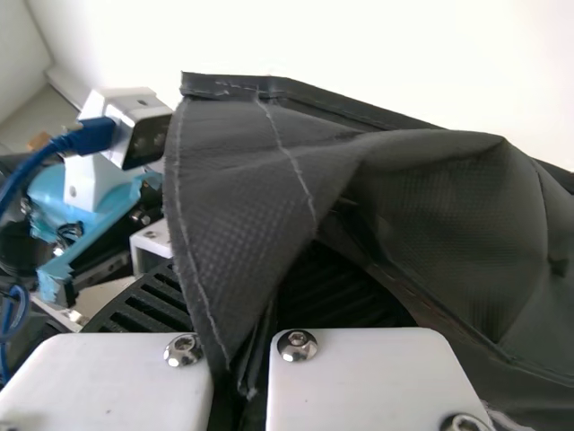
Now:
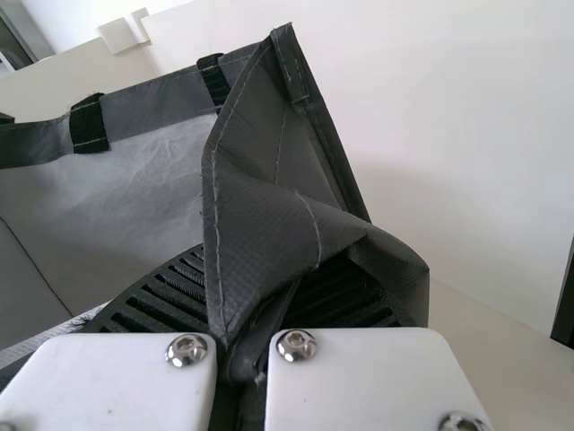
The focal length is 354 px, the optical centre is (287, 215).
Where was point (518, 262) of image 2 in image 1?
out of view
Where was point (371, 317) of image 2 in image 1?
on the gripper
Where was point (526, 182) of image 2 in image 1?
out of view
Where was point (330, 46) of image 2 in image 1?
out of view
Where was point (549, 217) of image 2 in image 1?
out of view
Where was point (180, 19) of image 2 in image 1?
[315, 57]
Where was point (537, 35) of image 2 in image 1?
out of view
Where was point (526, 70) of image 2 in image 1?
out of view
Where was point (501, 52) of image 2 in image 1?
out of view
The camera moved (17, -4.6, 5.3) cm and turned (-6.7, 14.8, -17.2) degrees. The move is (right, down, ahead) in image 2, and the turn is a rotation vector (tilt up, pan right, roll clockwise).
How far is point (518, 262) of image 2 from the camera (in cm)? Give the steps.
Same point in image 1: out of view, so can't triangulate
Depth by eye ≈ 36.1 cm
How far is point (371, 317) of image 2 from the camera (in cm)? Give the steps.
Same point in image 1: it moves with the camera, so can't triangulate
Depth by eye ≈ 8.1 cm
